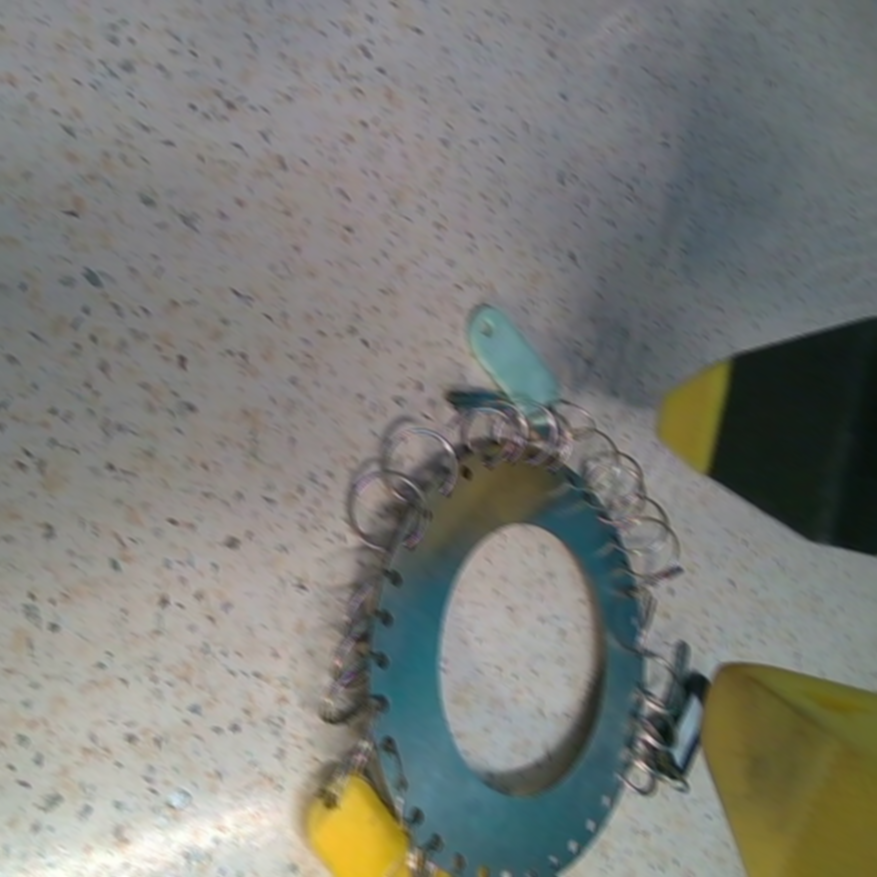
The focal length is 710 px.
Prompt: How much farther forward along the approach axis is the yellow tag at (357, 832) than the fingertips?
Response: Approximately 0.055 meters

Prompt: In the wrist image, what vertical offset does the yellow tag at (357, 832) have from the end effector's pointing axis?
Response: Down 0.109 meters

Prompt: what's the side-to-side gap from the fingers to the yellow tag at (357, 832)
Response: Right 0.004 meters

